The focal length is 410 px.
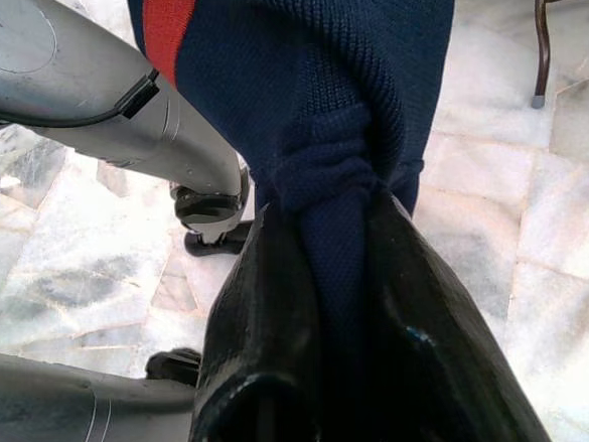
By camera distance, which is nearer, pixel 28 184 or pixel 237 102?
pixel 237 102

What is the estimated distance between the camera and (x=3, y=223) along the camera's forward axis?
96.8 cm

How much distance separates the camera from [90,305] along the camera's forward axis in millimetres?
867

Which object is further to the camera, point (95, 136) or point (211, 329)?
point (95, 136)

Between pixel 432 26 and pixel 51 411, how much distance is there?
30.1 cm

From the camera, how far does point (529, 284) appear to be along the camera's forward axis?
751mm

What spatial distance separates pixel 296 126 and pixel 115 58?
0.809 feet

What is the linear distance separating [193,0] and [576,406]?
2.753ft

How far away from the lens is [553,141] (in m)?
0.827

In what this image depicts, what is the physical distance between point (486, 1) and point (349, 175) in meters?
1.075

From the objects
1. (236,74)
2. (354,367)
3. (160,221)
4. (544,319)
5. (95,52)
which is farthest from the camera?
(160,221)

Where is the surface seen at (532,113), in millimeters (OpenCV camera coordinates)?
(498, -226, 847)

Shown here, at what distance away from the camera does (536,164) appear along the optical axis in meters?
0.816

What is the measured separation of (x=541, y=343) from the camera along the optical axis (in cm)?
71.7

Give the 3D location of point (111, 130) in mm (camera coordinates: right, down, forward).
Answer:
(-129, -64, 284)

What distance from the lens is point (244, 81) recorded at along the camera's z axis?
0.096m

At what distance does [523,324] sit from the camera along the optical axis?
0.730 metres

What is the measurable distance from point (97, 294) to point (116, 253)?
0.314 ft

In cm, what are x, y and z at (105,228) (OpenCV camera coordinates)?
(-43.4, 1.6, 92.5)

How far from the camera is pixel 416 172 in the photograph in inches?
4.41

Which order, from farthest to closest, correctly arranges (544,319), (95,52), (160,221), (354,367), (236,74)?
(160,221) → (544,319) → (95,52) → (236,74) → (354,367)

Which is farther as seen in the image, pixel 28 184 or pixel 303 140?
pixel 28 184

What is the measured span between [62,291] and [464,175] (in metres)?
0.892
